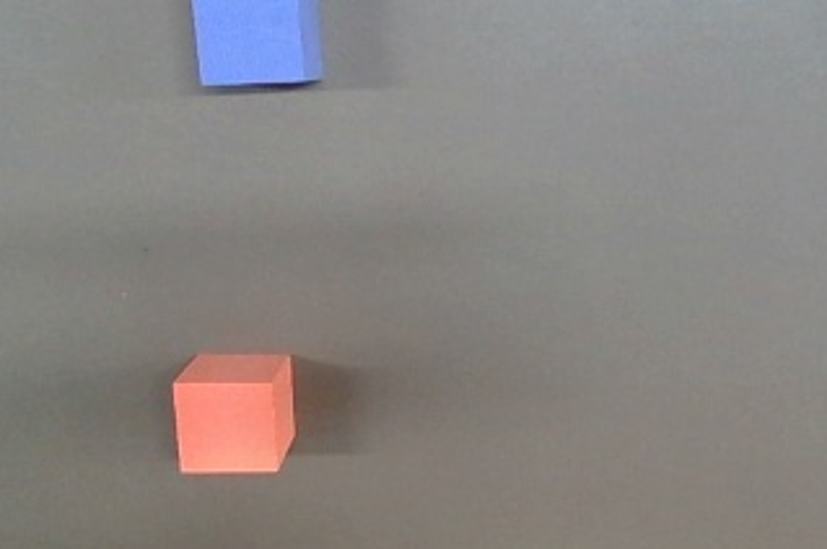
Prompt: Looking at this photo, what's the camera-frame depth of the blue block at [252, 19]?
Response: I'd say 22.3 inches.

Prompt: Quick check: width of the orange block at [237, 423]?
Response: Approximately 2.8 inches.

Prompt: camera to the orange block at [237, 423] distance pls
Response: 24.7 inches.

